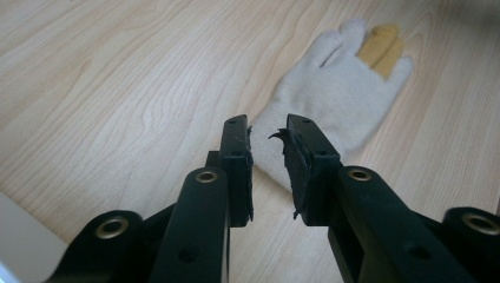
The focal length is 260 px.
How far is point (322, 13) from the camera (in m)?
0.274
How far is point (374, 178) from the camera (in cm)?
7.3
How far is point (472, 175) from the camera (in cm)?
21.7
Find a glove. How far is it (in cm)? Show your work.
Position in the image: (339, 87)
Edge pixels: (292, 67), (372, 133)
Apparent size = √((372 - 292)² + (133 - 67)²) = 104 px
Actual size ≈ 8.8 cm
Depth = focal length · actual size / apparent size = 260 · 8.8 / 104 = 22.0 cm
